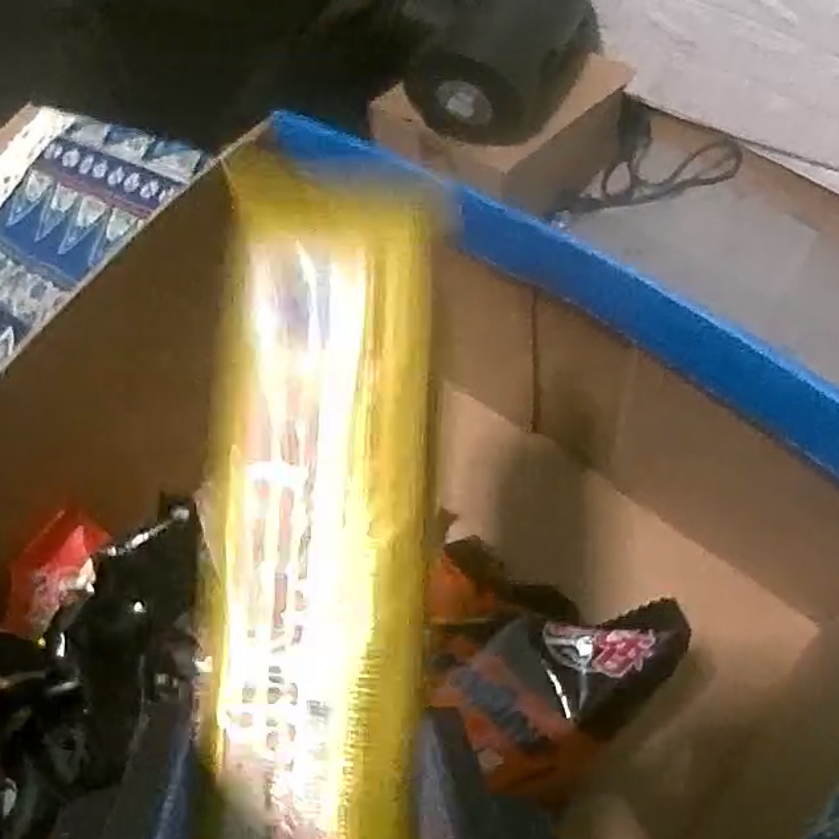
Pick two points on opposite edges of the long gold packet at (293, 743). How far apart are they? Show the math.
Actual size ~ 2.6 cm
Edges: (201, 739), (410, 750)
Size in the image = sqrt((410 - 201)**2 + (750 - 739)**2) = 209 px
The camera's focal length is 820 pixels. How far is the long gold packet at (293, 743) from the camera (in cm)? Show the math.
Distance = focal length * actual size / size in the image = 820 * 2.6 / 209 = 10.2 cm
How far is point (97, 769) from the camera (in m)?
0.195
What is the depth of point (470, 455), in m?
0.294
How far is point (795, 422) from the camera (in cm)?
16.8
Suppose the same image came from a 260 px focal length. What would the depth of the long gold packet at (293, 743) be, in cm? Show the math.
Distance = focal length * actual size / size in the image = 260 * 2.6 / 209 = 3.2 cm
